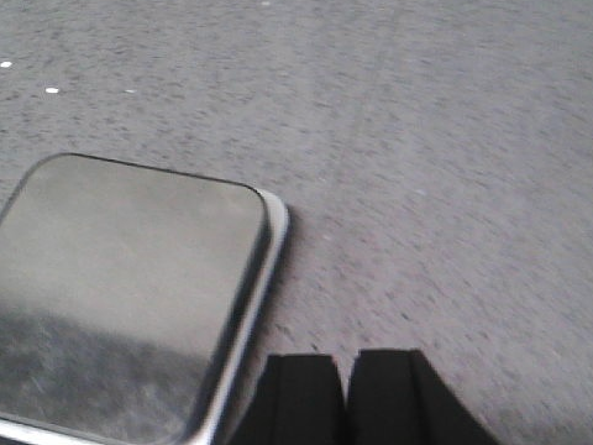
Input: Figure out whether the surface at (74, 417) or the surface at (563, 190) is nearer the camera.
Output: The surface at (74, 417).
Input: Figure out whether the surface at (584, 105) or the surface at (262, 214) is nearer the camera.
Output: The surface at (262, 214).
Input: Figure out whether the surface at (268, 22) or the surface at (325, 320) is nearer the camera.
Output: The surface at (325, 320).
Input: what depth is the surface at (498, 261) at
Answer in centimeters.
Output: 33.4 cm.
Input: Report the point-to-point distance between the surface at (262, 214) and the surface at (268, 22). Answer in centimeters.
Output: 19.8 cm.
